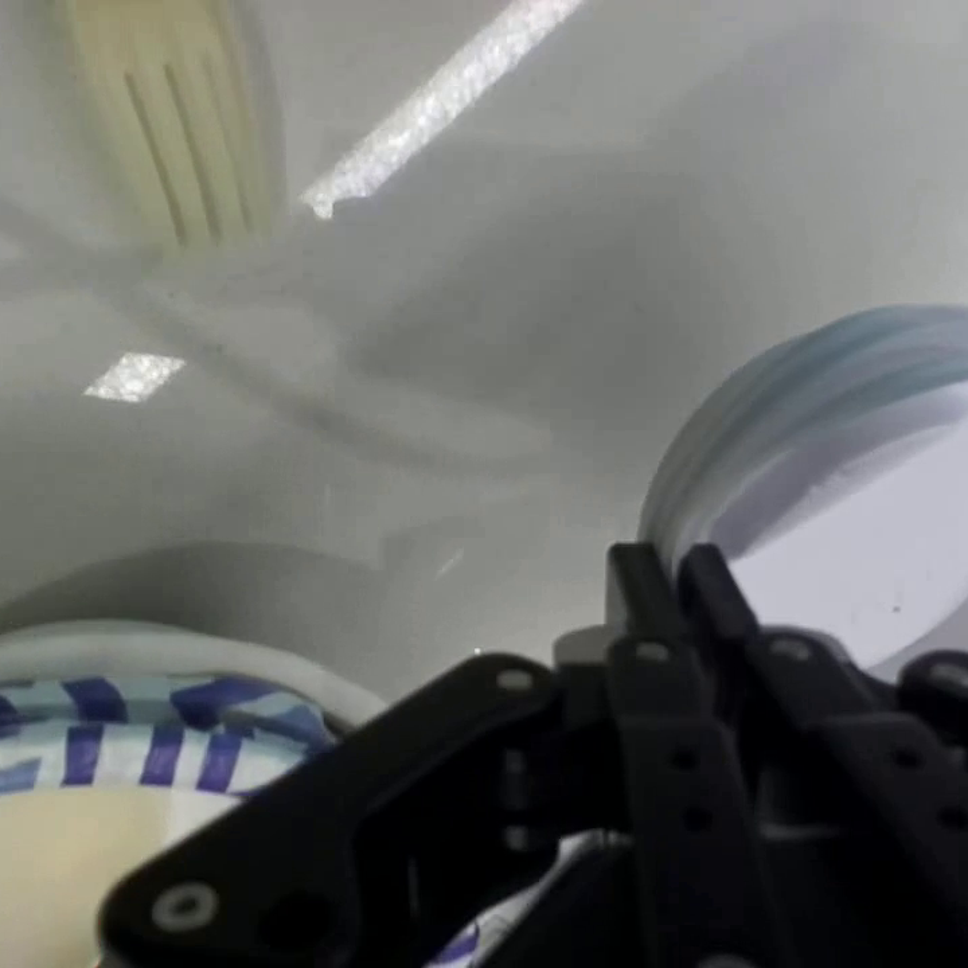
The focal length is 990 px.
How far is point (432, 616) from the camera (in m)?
0.24
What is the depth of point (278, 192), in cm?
18.6
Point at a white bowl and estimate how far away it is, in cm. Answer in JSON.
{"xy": [902, 516], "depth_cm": 17.6}
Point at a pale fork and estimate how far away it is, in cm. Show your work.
Position in the image: (176, 123)
Edge pixels: (100, 133), (249, 90)
Size in the image = √((249 - 100)² + (133 - 90)²) = 155 px
Actual size ≈ 2.7 cm
Distance from the camera = focal length × actual size / size in the image = 990 × 2.7 / 155 = 17.2 cm
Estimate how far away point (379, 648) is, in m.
0.24
